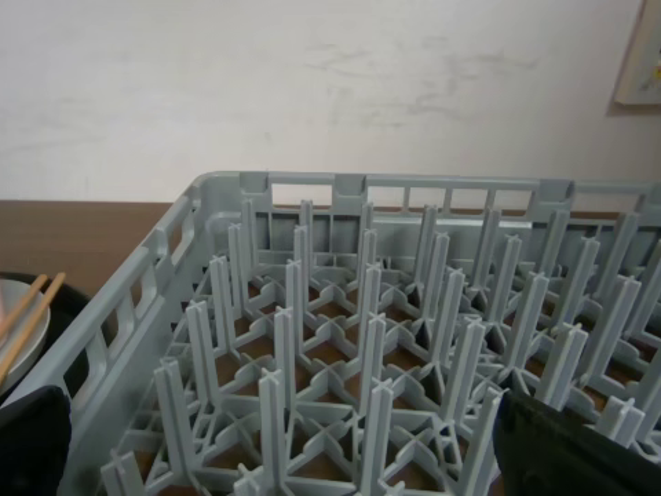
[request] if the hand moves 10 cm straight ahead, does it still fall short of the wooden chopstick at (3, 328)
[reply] Yes.
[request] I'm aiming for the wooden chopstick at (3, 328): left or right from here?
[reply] Left, no doubt.
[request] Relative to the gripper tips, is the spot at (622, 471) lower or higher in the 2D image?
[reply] The spot at (622, 471) is lower in the 2D image.
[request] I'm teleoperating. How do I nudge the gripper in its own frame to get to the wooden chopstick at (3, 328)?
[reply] Shift 21.7 cm left, 13.0 cm down and 21.5 cm forward.
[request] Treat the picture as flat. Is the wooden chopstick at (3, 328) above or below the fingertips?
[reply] The wooden chopstick at (3, 328) appears above the fingertips in the picture.
